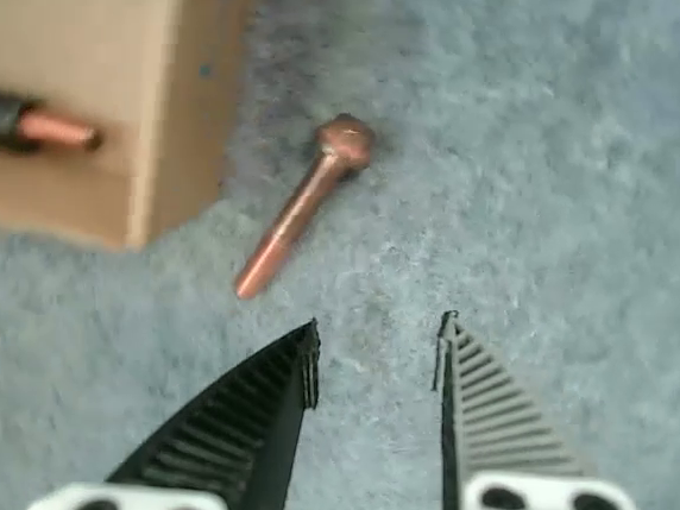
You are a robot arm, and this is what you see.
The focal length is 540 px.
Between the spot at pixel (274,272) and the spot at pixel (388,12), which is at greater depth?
the spot at pixel (274,272)

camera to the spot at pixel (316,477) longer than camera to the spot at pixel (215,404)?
yes

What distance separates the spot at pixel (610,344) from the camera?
7.2 in

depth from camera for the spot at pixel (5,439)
10.0 in

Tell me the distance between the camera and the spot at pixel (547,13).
6.0 in

